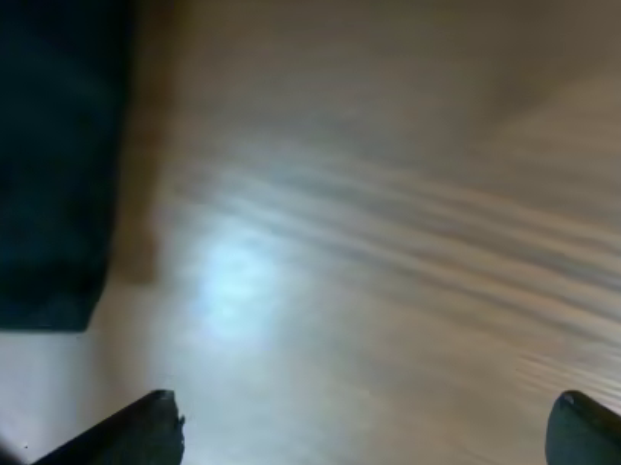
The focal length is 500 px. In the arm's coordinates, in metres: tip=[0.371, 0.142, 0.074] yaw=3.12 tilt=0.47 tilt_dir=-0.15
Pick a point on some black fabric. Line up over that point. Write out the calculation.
Black fabric: at (8, 29)
Where the gripper would land: (479, 255)
Offset right in the picture ≈ -0.186 m
Offset up in the picture ≈ 0.070 m
Picture right, in the arm's axes = (cos(yaw), sin(yaw)) = (cos(3.12), sin(3.12)) = (-1.000, 0.022)
Picture up, in the arm's axes = (-sin(yaw), cos(yaw)) = (-0.022, -1.000)
Move = offset right × picture right + offset up × picture up = -0.186 × (-1.000, 0.022) + 0.070 × (-0.022, -1.000) = (0.184, -0.074) m
New position = tip + move = (0.371, 0.142) + (0.184, -0.074) = (0.555, 0.068) m
Length of the move = √(0.184² + (-0.074)²) = 0.198 m
Lined up before moving (within 0.02 m)? 0.198 ≥ 0.02, so no
